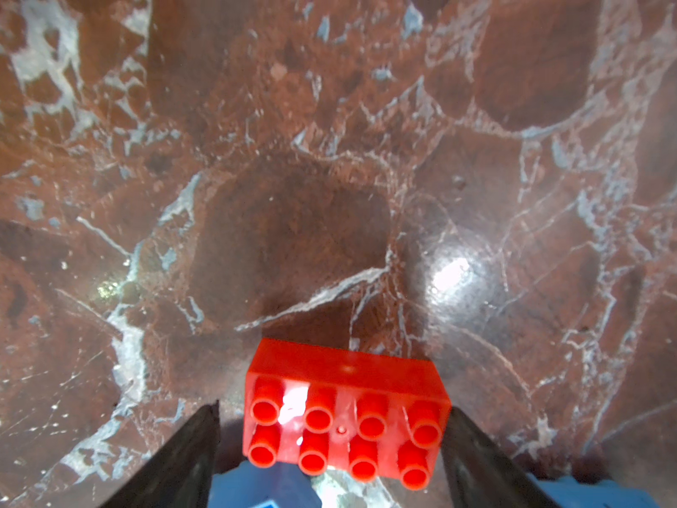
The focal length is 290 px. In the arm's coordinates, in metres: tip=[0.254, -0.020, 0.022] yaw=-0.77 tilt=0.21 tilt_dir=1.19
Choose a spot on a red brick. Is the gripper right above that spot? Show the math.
Red brick: at (342, 369)
Where the gripper would land: (321, 419)
Offset right in the image ~ 0.007 m
Offset up in the image ~ 0.015 m
Image right, in the arm's axes = (cos(yaw), sin(yaw)) = (cos(-0.77), sin(-0.77)) = (0.718, -0.696)
Image up, in the arm's axes = (-sin(yaw), cos(yaw)) = (0.696, 0.718)
Move = offset right * image right + offset up * image up = 0.007 * (0.718, -0.696) + 0.015 * (0.696, 0.718) = (0.015, 0.006) m
New position = tip + move = (0.254, -0.020) + (0.015, 0.006) = (0.269, -0.014) m
Distance to move = sqrt(0.015**2 + 0.006**2) = 0.016 m
Lined up (within 0.02 m)? 0.016 < 0.02, so yes
